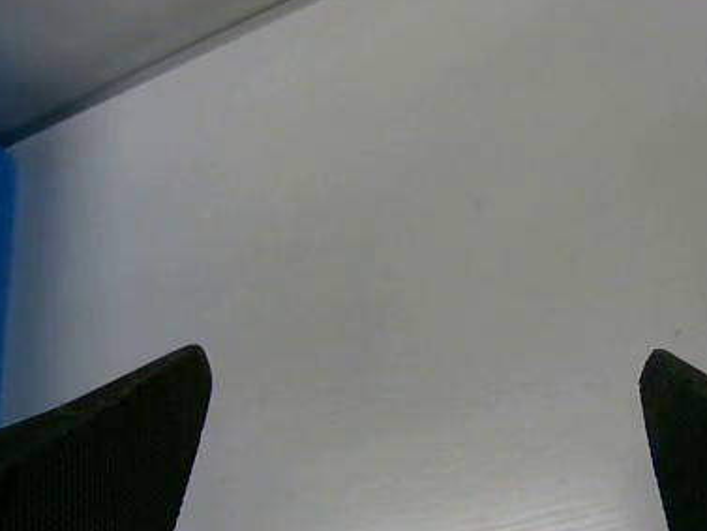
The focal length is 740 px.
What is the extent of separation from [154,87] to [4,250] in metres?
0.175

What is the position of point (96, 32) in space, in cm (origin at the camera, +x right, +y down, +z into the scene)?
(-20.1, -18.4, 61.3)

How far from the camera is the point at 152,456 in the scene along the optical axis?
0.127 m

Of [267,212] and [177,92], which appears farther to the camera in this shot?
[177,92]

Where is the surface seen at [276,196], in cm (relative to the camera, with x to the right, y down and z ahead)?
(-5.1, -4.7, 51.4)

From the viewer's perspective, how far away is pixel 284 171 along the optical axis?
20.42 inches

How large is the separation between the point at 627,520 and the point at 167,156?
41.7 centimetres

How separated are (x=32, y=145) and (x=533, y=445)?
507 millimetres

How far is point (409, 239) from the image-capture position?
450 mm

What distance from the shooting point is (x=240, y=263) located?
509mm

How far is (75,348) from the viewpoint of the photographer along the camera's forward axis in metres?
0.558

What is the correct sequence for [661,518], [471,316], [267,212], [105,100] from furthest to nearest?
[105,100]
[267,212]
[471,316]
[661,518]

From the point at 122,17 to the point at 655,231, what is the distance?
0.443 m

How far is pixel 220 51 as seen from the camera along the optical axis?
592mm

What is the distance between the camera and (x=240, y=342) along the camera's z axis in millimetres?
487

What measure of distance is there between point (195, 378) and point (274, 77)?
1.434ft

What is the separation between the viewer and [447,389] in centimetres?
40.5

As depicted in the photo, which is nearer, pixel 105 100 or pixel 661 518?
pixel 661 518

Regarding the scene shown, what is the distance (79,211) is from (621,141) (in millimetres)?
419

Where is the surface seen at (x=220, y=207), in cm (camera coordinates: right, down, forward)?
(-9.2, -4.1, 53.7)

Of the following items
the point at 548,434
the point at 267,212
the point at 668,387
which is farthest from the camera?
the point at 267,212

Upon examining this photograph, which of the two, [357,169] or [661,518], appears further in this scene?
[357,169]

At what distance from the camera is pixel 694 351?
0.346 m
